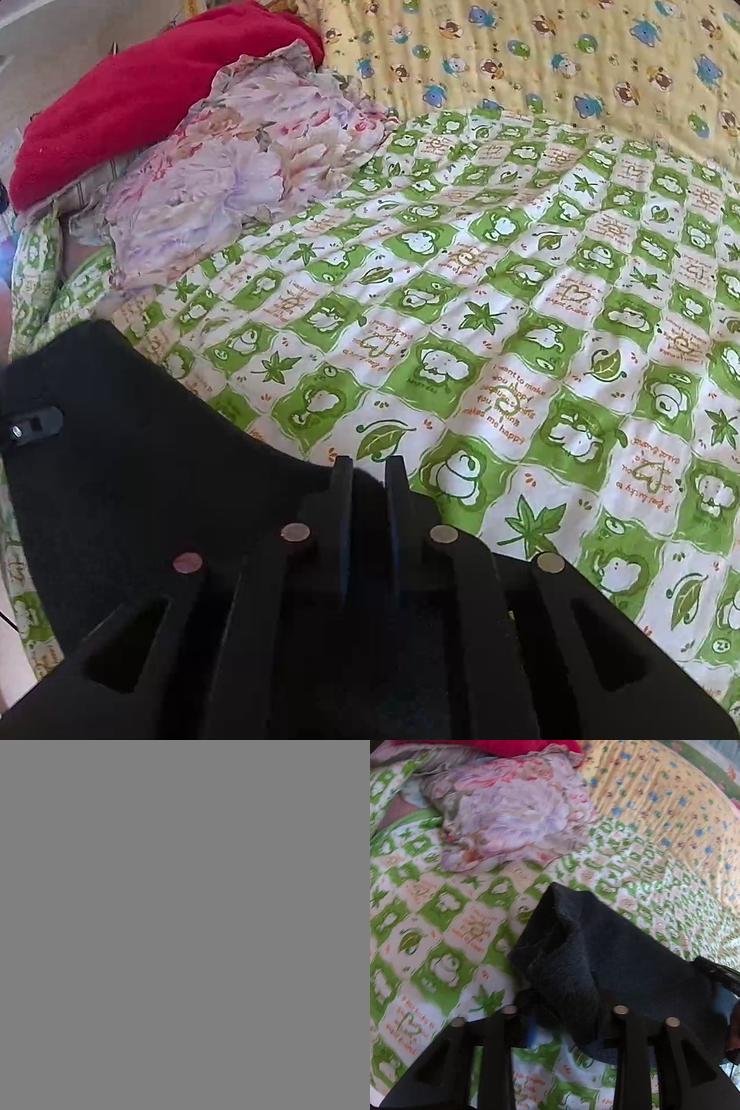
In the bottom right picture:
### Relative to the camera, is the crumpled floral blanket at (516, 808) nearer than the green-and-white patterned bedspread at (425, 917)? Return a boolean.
False

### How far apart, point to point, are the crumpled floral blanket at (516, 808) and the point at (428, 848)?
Somewhere around 0.137 meters.

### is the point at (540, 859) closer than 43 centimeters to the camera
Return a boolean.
True

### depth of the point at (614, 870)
I'd estimate 0.318 meters.

